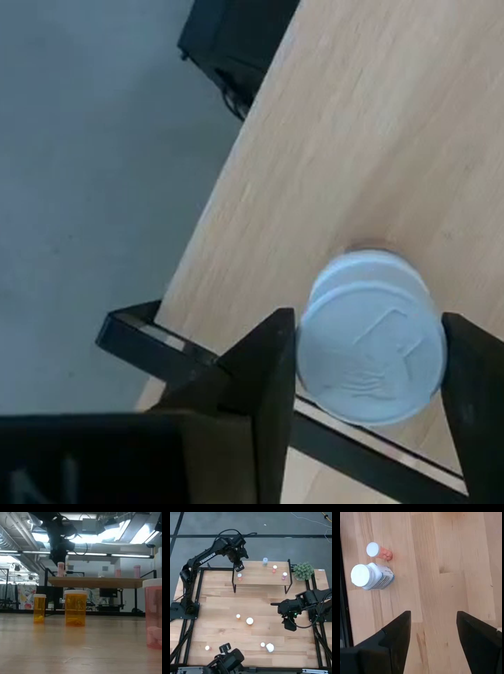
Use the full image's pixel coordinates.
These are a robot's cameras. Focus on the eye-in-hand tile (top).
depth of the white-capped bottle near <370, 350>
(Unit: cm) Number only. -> 9.2
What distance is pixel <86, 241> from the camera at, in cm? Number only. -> 113.4
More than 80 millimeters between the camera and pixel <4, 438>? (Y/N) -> N
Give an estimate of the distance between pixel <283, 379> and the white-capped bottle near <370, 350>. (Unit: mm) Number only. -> 28
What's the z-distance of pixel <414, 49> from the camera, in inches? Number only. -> 5.7
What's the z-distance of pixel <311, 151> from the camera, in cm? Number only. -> 15.6
